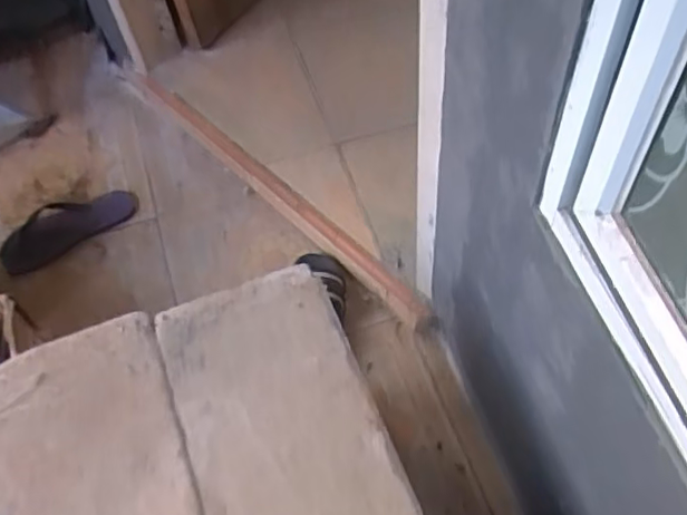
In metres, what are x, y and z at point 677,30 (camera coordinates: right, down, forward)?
(0.206, -0.140, 0.408)

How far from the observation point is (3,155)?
152.9cm

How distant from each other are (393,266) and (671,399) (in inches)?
33.19

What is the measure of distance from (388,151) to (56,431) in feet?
2.86

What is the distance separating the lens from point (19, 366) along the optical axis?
81.4 cm

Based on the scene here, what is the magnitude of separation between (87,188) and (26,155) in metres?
0.17

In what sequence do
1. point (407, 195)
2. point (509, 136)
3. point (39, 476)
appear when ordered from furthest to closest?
point (407, 195), point (39, 476), point (509, 136)

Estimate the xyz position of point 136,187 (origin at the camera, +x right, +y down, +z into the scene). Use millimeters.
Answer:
(-458, -155, 1547)

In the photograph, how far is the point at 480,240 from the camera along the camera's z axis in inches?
34.69

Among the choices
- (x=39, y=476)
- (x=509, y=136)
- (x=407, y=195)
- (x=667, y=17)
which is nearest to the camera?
(x=667, y=17)

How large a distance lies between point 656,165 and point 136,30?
1.32 m

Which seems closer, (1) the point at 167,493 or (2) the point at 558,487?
(1) the point at 167,493

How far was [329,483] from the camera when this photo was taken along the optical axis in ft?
2.36

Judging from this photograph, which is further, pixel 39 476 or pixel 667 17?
pixel 39 476

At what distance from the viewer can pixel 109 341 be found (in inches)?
32.45

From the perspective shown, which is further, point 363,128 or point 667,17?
point 363,128

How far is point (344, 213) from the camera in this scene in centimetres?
144.8

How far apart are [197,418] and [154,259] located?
0.67 m

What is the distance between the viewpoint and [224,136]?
1523 mm

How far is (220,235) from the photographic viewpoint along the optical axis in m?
1.41

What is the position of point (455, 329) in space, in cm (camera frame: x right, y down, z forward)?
(19.1, 12.3, 115.2)

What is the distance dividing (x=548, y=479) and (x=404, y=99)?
849 millimetres

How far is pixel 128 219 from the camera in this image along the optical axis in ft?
4.76
